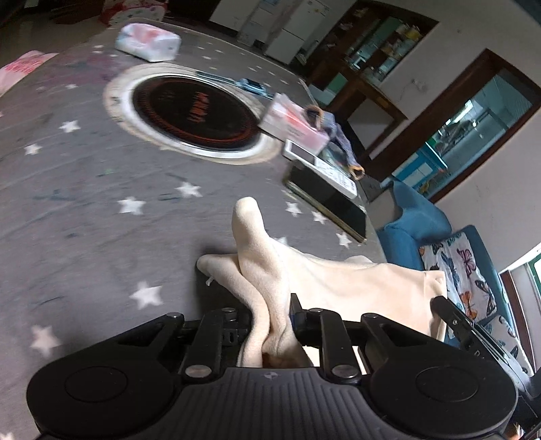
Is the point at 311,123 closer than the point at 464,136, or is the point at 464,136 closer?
the point at 311,123

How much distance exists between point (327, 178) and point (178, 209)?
27.6 cm

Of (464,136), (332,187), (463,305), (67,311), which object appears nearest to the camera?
(67,311)

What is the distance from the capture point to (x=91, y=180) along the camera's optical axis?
0.199m

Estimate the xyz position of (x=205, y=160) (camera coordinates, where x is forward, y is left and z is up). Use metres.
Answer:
(0.303, 0.085, 0.100)

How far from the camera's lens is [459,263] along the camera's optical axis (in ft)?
4.168

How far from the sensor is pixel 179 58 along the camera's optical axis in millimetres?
443

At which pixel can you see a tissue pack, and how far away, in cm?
[149, 42], 34.0 cm

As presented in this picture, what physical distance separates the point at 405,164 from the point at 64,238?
3291mm

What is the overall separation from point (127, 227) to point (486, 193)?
214.1cm

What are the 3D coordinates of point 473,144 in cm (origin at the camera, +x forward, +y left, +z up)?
(270.6, -307.4, 144.0)

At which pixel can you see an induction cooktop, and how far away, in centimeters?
[196, 112], 36.0 centimeters

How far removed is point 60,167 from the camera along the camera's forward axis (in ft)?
0.597

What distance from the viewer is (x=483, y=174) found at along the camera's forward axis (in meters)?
1.397

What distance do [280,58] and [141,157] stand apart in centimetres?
453.2

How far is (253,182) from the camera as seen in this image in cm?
32.8

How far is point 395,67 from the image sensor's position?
223.9 cm

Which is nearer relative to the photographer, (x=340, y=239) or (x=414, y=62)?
(x=340, y=239)

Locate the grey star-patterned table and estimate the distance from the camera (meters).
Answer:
(68, 203), 0.173 meters

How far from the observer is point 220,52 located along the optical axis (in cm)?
59.6

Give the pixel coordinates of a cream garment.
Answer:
(338, 281)
